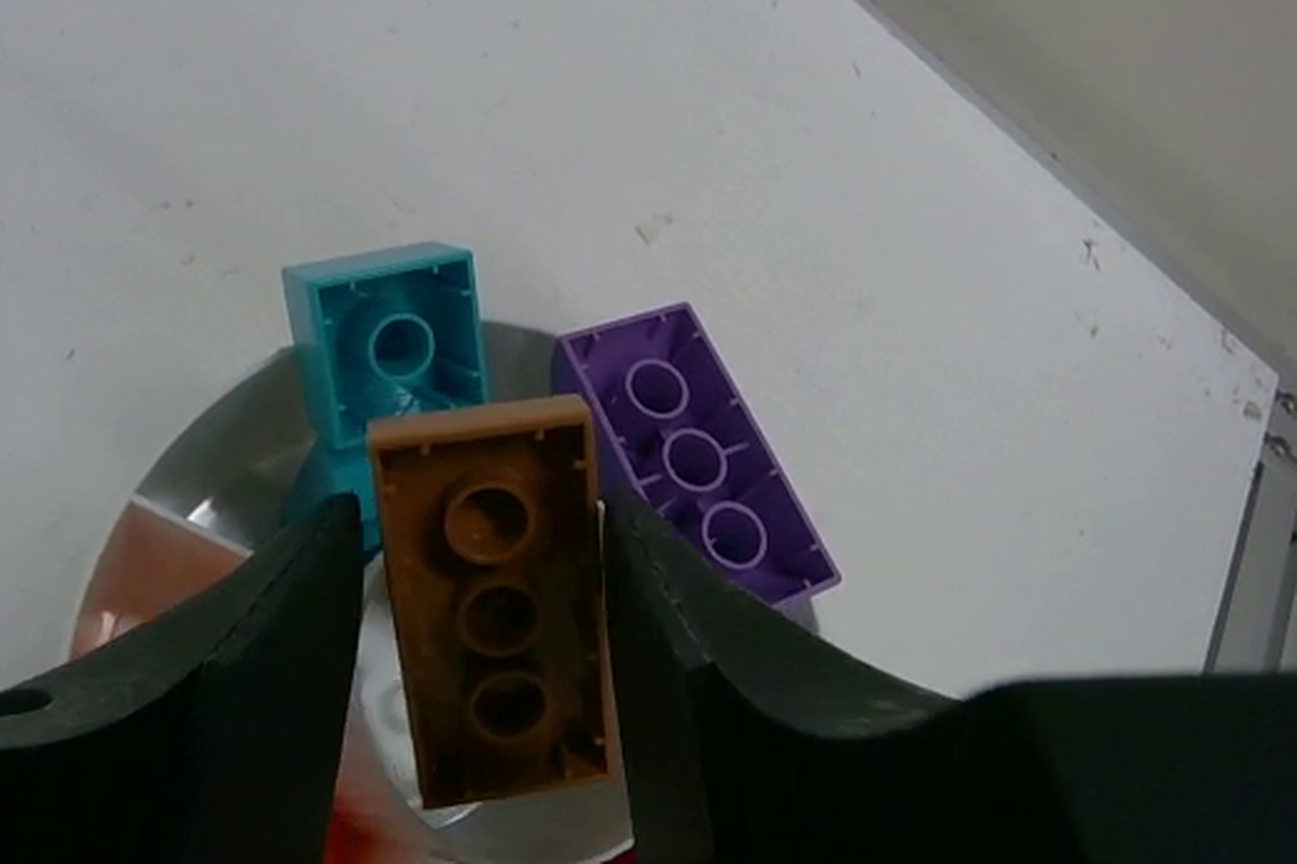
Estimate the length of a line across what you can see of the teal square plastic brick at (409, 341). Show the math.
Real span ≈ 3.4 cm
Edge pixels: (300, 362), (481, 328)
Span in the image = √((481 - 300)² + (362 - 328)²) = 184 px
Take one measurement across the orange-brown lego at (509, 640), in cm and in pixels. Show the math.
Real span ≈ 5.7 cm
Edge pixels: (476, 407), (531, 791)
Span in the image = √((531 - 476)² + (791 - 407)²) = 388 px
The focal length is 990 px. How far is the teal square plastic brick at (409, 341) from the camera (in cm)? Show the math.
Distance = focal length × real span / span in the image = 990 × 3.4 / 184 = 18.3 cm
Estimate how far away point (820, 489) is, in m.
0.34
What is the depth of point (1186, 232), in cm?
45.7
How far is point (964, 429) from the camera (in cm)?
36.8
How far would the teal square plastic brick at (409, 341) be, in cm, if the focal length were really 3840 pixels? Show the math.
Distance = focal length × real span / span in the image = 3840 × 3.4 / 184 = 71.0 cm
